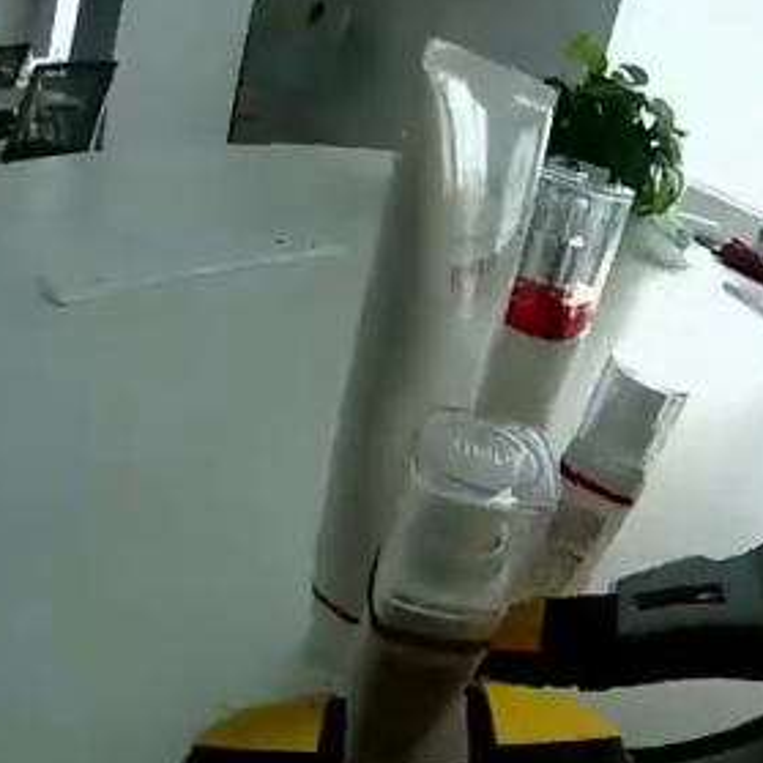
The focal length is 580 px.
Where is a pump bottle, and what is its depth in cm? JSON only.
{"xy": [447, 586], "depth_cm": 11.4}
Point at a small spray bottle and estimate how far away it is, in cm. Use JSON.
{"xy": [611, 466], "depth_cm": 16.7}
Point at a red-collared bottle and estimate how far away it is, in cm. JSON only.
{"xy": [540, 288], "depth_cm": 16.6}
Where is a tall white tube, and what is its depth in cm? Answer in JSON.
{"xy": [417, 329], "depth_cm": 11.7}
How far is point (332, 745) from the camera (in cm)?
8.8
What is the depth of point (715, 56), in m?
1.819
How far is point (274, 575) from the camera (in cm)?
22.0
